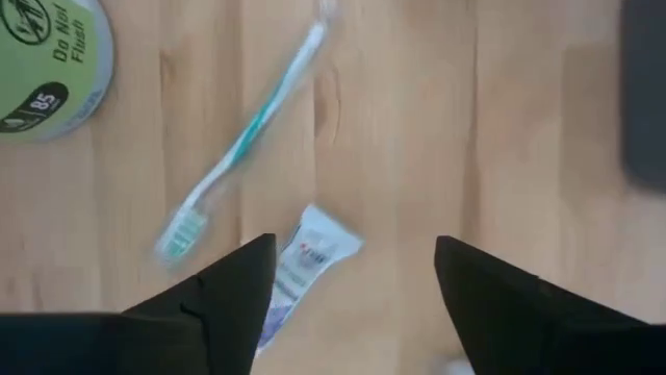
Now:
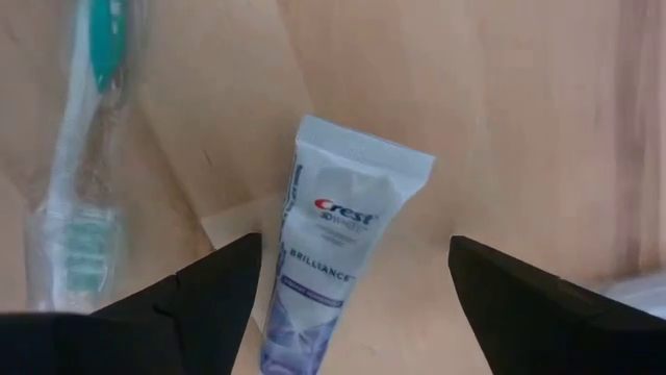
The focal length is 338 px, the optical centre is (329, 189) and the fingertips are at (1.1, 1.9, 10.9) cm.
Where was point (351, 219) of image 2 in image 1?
[314, 258]
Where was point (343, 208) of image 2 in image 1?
[313, 251]
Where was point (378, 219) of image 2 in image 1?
[326, 260]
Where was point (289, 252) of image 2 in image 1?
[281, 265]
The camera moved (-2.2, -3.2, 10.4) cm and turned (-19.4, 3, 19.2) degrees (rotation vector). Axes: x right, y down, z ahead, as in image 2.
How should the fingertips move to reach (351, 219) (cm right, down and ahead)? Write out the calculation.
Match in image 1: (314, 258)
Lens distortion: small
With the camera's turn undone = (314, 258) rotated by (19.4, -3, -19.2) degrees = (301, 149)
Disparity in y = 149 - 219 = -70 px
Pixels from centre = 149 - 189 = -40 px
Depth = (focal length × move down - pixels from centre × move ahead) / disparity = (338 × (-3.2) - (-40) × 10.4) / (-70) = (-1081.6 - (-416)) / (-70) = -665.6 / (-70) = 9.5 cm
Right of the camera = (x - centre x) × depth / focal length = (351 - 329) × 9.5 / 338 = 0.6 cm
Down from the camera = (y - centre y) × depth / focal length = (219 - 189) × 9.5 / 338 = 0.8 cm
Offset = (right, down, depth) - fingertips = (0.6, 0.8, 9.5) - (1.1, 1.9, 10.9) = (-0.5, -1.1, -1.4) cm
Would the fingertips close on that exact spot? maybe
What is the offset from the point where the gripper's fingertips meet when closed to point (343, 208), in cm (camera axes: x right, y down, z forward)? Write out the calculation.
Match in image 1: (313, 251)
Lens distortion: small
With the camera's turn undone = (313, 251) rotated by (19.4, -3, -19.2) degrees = (298, 142)
Disparity in y = 142 - 208 = -66 px
Pixels from centre = 142 - 189 = -47 px
Depth = (focal length × move down - pixels from centre × move ahead) / disparity = (338 × (-3.2) - (-47) × 10.4) / (-66) = (-1081.6 - (-488.8)) / (-66) = -592.8 / (-66) = 9.0 cm
Right of the camera = (x - centre x) × depth / focal length = (343 - 329) × 9.0 / 338 = 0.4 cm
Down from the camera = (y - centre y) × depth / focal length = (208 - 189) × 9.0 / 338 = 0.5 cm
Offset = (right, down, depth) - fingertips = (0.4, 0.5, 9.0) - (1.1, 1.9, 10.9) = (-0.7, -1.4, -1.9) cm
Would the fingertips close on that exact spot? no
